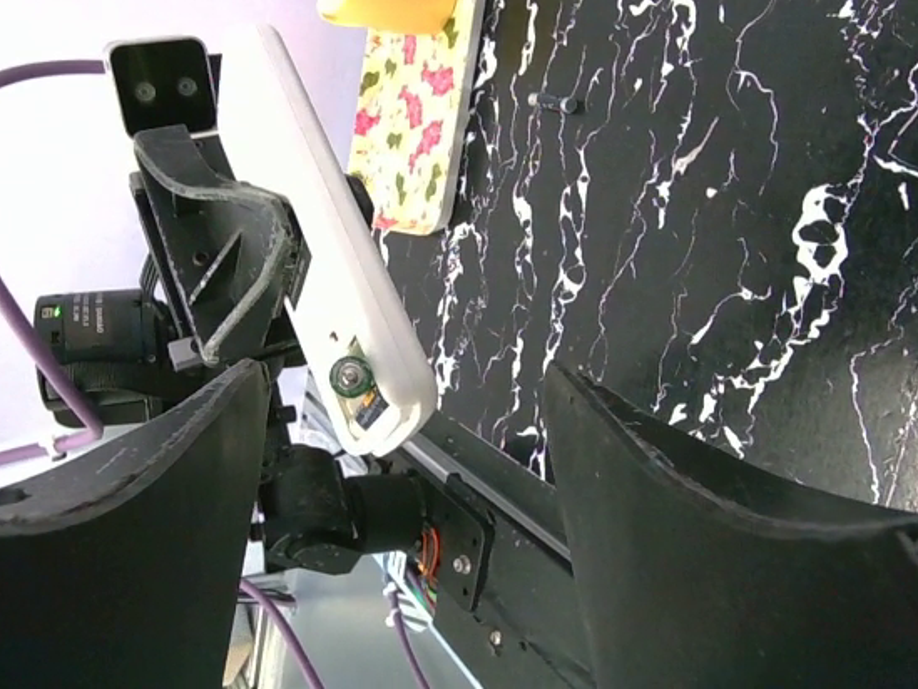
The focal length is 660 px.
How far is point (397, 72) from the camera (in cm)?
66.5
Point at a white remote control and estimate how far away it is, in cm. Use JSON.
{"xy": [355, 333], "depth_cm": 17.1}
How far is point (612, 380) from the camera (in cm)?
38.8
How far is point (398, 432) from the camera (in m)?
0.175
